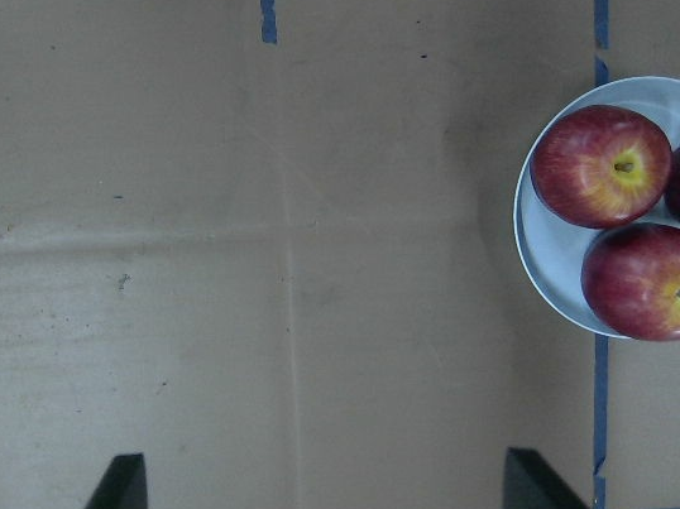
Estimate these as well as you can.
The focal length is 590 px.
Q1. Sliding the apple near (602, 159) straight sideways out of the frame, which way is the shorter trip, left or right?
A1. Right.

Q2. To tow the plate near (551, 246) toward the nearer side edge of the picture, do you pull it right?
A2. Yes.

